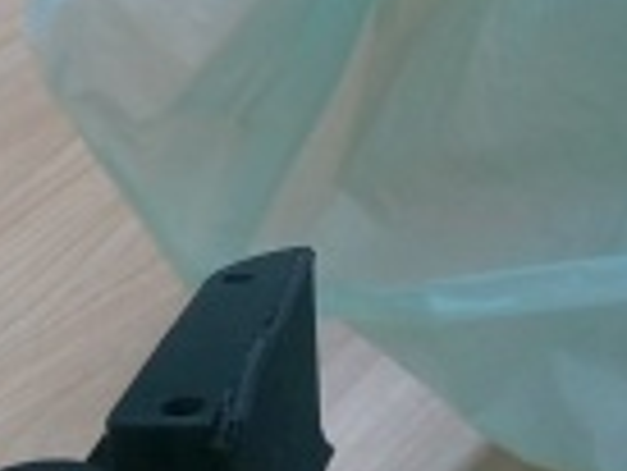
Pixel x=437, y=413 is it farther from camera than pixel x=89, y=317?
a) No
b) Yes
a)
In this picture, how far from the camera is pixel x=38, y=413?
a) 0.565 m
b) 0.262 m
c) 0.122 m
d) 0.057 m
b)
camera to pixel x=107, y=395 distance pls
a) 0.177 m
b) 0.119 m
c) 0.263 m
c)
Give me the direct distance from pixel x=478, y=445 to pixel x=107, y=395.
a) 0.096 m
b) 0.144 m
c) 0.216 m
a)
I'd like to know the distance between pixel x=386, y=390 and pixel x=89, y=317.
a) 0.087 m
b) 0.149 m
a)
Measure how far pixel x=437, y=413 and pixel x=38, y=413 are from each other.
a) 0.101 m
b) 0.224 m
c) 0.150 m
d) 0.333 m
a)
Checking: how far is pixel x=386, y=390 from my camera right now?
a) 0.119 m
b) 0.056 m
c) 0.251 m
c)
